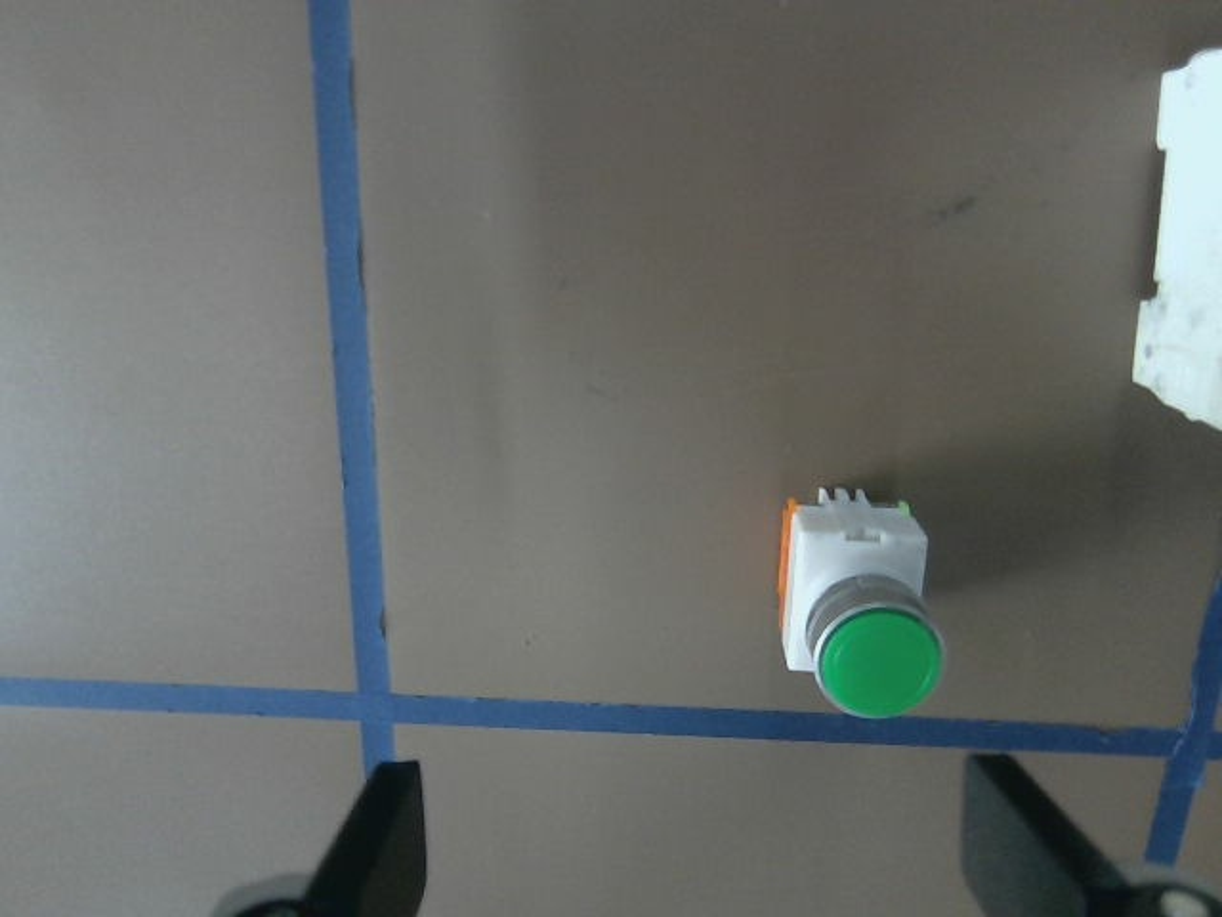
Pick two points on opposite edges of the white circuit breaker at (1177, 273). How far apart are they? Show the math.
Actual size ~ 7.8 cm
Endpoints: (1177, 71), (1177, 409)
Size in pixels = 409 - 71 = 338 px
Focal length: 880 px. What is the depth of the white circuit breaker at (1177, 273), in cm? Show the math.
Distance from the camera = focal length * actual size / size in pixels = 880 * 7.8 / 338 = 20.3 cm
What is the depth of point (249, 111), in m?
0.22
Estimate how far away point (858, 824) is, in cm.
26.9
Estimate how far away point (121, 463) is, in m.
0.25
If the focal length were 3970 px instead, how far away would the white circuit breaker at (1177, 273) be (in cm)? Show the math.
Distance from the camera = focal length * actual size / size in pixels = 3970 * 7.8 / 338 = 91.6 cm
